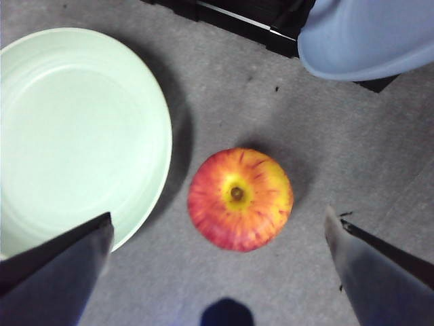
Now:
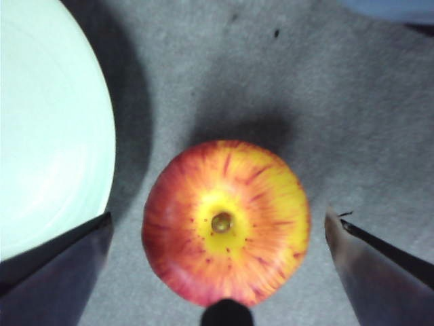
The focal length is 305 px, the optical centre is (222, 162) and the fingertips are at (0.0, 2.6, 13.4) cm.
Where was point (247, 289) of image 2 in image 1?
[250, 232]
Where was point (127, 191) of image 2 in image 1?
[172, 189]
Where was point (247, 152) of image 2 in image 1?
[254, 152]
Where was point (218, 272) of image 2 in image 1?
[233, 221]
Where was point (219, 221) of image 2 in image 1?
[236, 190]
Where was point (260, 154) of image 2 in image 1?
[261, 154]
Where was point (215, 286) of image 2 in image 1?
[231, 230]
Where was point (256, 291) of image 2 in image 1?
[256, 234]
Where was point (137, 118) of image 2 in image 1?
[183, 140]
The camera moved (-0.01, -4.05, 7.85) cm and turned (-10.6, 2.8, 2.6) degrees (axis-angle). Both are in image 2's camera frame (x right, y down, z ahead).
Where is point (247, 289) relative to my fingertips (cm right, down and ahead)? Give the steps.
In image 1: (250, 232)
Lens distortion: small
With the camera's turn undone = (250, 232) rotated by (10.6, -2.8, -2.6) degrees = (236, 173)
Disparity in y = 173 - 289 = -116 px
Pixels from centre = 173 - 162 = 11 px
Depth = (focal length * move down - pixels from centre * move ahead) / disparity = (305 * (-4.05) - 11 * 7.85) / (-116) = (-1235.25 - 86.35) / (-116) = -1321.6 / (-116) = 11.4 cm
Right of the camera = (x - centre x) * depth / focal length = (247 - 222) * 11.4 / 305 = 0.9 cm
Down from the camera = (y - centre y) * depth / focal length = (289 - 162) * 11.4 / 305 = 4.7 cm
Offset = (right, down, depth) - fingertips = (0.9, 4.7, 11.4) - (0.0, 2.6, 13.4) = (0.9, 2.1, -2.0) cm
If I closed now, would that point be between the fingertips? maybe
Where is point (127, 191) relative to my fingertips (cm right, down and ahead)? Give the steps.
In image 1: (172, 189)
Lens distortion: small
With the camera's turn undone = (172, 189) rotated by (10.6, -2.8, -2.6) degrees = (157, 135)
Disparity in y = 135 - 191 = -56 px
Pixels from centre = 135 - 162 = -27 px
Depth = (focal length * move down - pixels from centre * move ahead) / disparity = (305 * (-4.05) - (-27) * 7.85) / (-56) = (-1235.25 - (-211.95)) / (-56) = -1023.3 / (-56) = 18.3 cm
Right of the camera = (x - centre x) * depth / focal length = (127 - 222) * 18.3 / 305 = -5.7 cm
Down from the camera = (y - centre y) * depth / focal length = (191 - 162) * 18.3 / 305 = 1.7 cm
Offset = (right, down, depth) - fingertips = (-5.7, 1.7, 18.3) - (0.0, 2.6, 13.4) = (-5.7, -0.9, 4.9) cm
If I closed now, would that point be between the fingertips? no
